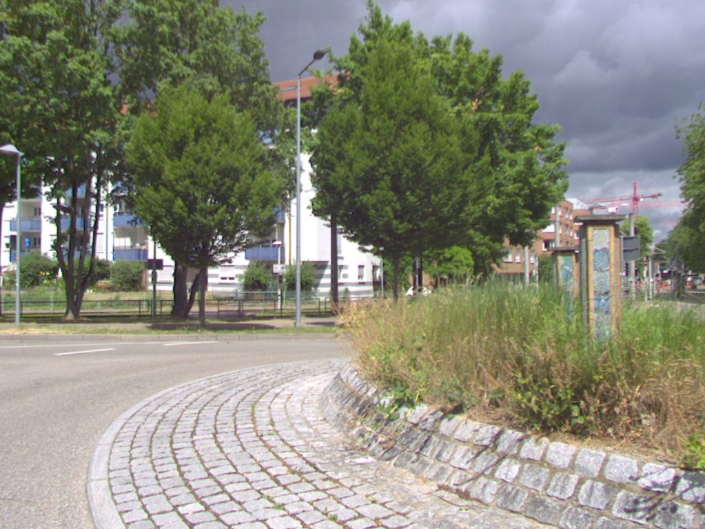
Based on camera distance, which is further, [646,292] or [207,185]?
[207,185]

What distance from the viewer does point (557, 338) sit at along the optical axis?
4.13 metres

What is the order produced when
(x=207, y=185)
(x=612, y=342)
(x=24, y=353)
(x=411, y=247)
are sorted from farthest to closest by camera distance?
(x=411, y=247), (x=207, y=185), (x=24, y=353), (x=612, y=342)

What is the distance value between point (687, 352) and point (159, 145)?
16.8 meters

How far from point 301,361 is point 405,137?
9505mm

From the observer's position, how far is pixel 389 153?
20867mm

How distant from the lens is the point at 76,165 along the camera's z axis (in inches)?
910

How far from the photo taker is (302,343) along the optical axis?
1866cm

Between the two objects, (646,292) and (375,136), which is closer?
(646,292)

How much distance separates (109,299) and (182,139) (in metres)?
29.8

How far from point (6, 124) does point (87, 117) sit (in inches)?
99.3

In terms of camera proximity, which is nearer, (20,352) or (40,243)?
(20,352)

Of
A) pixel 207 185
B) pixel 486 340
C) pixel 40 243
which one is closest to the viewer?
pixel 486 340

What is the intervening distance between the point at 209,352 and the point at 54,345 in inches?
172

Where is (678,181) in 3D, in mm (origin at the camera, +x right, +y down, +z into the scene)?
(30990, -7783, 69608)

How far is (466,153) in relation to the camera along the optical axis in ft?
72.6

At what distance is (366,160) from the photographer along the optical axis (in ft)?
67.8

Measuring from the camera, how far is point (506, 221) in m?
28.7

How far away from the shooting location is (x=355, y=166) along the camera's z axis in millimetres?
20717

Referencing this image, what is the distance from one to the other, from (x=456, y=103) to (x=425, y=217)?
9469mm

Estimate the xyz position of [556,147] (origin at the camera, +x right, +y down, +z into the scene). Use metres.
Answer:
(8.89, -5.03, 31.36)

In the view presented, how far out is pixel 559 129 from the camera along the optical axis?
3483 centimetres

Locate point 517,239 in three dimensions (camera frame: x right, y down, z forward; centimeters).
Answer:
(694, -104, 3031)
